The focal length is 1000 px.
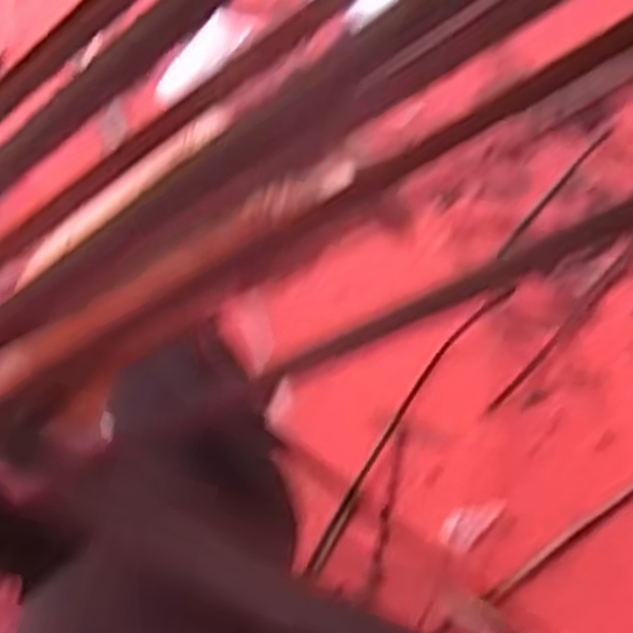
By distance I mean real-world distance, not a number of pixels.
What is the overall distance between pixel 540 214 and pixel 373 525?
42.9cm

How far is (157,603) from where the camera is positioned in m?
0.497

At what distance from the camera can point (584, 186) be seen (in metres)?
1.179

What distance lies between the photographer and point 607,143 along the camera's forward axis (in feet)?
3.922

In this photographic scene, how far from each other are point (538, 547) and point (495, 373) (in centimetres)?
18.4

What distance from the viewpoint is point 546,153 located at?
1175 mm

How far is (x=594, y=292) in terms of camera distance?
110.1 cm

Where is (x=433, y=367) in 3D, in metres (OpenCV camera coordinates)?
(0.120, 0.052, 1.040)

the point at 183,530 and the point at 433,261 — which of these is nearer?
the point at 183,530

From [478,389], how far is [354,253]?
0.659ft

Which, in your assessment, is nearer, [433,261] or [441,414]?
[441,414]

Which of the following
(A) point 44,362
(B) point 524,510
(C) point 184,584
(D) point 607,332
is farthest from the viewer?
(D) point 607,332

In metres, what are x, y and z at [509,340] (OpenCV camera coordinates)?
(0.203, 0.025, 1.060)

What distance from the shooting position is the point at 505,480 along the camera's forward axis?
3.230 feet

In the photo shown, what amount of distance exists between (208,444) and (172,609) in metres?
0.084

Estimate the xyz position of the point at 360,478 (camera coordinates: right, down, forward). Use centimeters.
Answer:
(4.3, 15.7, 97.7)

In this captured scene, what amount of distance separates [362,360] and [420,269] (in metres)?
0.140

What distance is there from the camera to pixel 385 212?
43.51 inches

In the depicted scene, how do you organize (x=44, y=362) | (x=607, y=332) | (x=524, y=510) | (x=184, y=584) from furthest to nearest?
(x=607, y=332), (x=524, y=510), (x=184, y=584), (x=44, y=362)

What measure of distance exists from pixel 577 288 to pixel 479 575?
0.349 meters

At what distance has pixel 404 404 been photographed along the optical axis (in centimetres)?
101.7

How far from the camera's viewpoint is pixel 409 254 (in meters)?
1.111

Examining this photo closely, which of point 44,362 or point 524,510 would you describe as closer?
point 44,362
